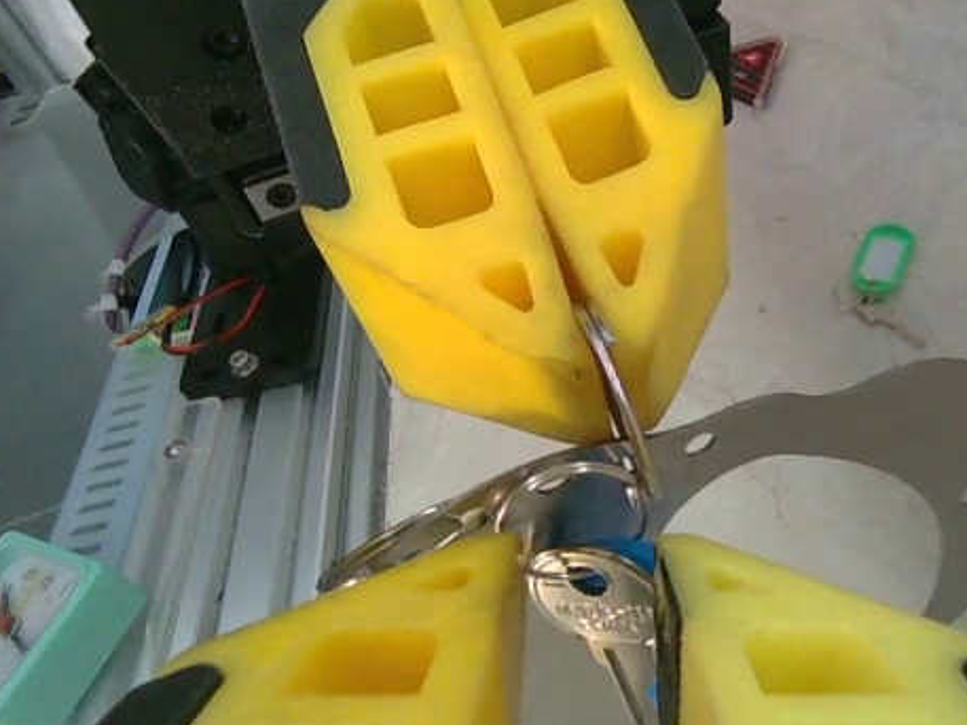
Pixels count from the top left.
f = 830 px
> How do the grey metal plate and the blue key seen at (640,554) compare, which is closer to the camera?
blue key
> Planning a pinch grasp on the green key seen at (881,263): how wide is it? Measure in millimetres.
24
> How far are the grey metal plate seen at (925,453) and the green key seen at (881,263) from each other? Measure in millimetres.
96
